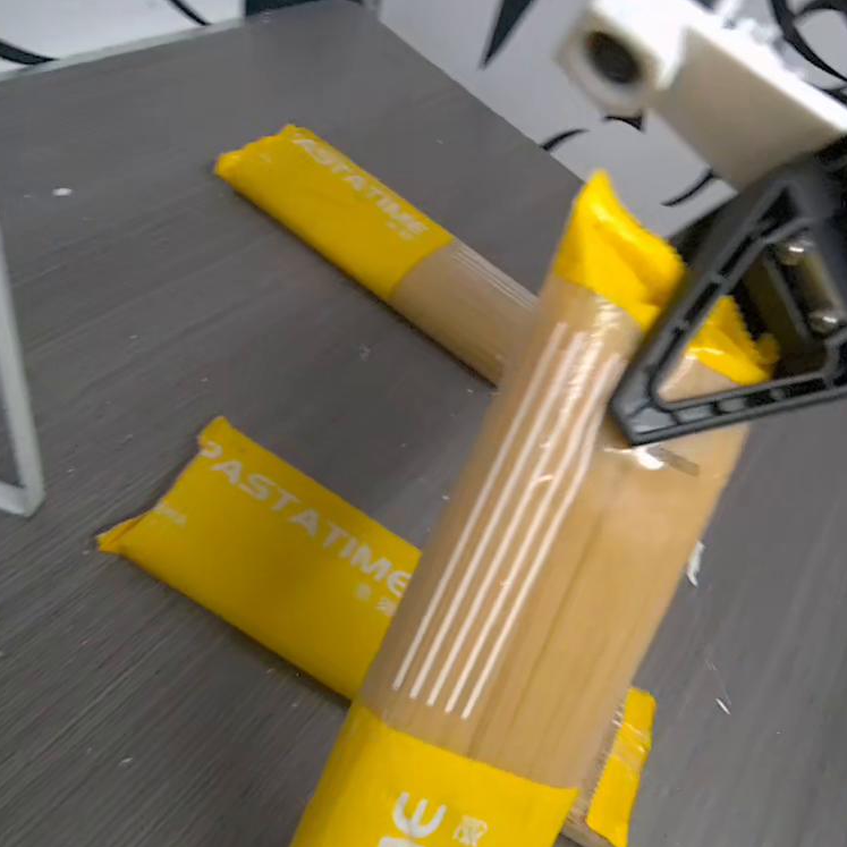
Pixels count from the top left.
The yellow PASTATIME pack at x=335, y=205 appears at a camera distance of 20.8 in.
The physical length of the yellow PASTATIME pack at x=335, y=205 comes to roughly 5.7 in.
